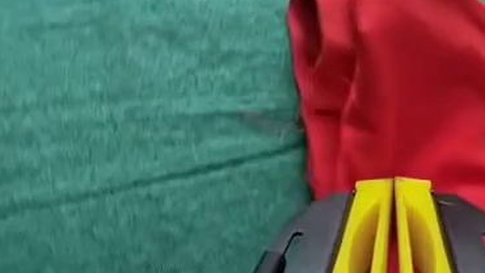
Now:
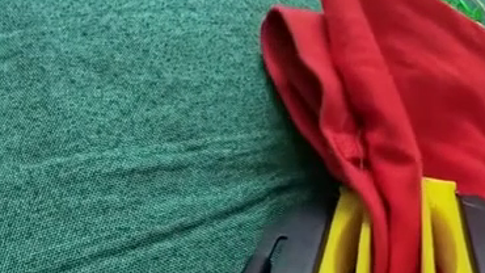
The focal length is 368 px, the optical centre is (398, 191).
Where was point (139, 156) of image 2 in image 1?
[201, 104]
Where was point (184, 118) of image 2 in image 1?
[237, 78]
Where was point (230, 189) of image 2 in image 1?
[274, 135]
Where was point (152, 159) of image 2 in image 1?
[212, 107]
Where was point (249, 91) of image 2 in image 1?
[290, 61]
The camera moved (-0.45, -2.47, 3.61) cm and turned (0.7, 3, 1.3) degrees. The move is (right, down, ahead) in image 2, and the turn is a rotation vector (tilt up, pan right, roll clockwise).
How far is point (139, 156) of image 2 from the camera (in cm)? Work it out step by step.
In image 1: (201, 104)
Lens distortion: too large to triangulate
Estimated depth ≈ 12.5 cm
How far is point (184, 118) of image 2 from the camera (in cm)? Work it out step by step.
In image 1: (237, 78)
Lens distortion: too large to triangulate
Estimated depth ≈ 14.3 cm
